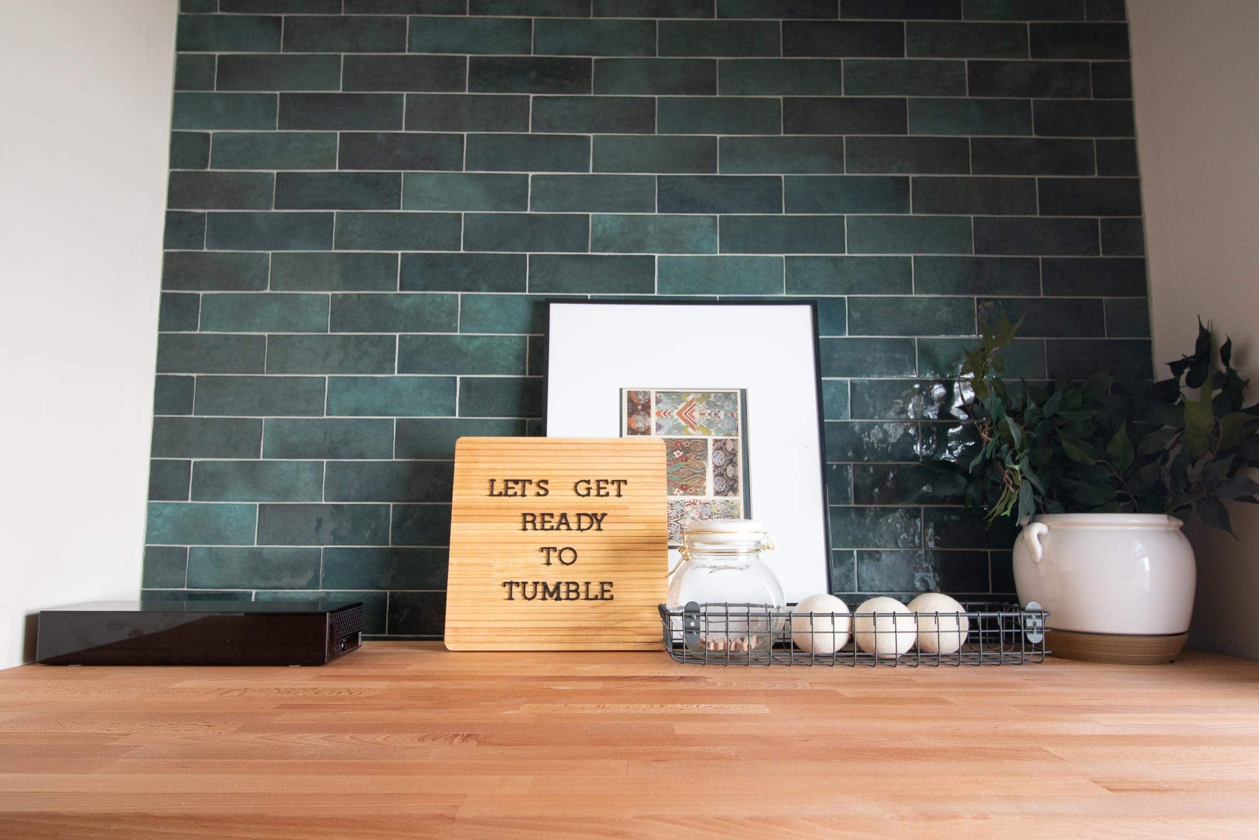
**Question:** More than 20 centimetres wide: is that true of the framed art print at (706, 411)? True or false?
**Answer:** true

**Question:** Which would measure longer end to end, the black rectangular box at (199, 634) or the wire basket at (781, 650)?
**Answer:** the wire basket

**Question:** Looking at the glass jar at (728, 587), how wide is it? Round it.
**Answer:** approximately 13 centimetres

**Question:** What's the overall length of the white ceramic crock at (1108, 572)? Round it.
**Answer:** approximately 21 centimetres

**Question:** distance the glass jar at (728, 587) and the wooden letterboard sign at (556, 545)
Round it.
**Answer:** approximately 23 centimetres

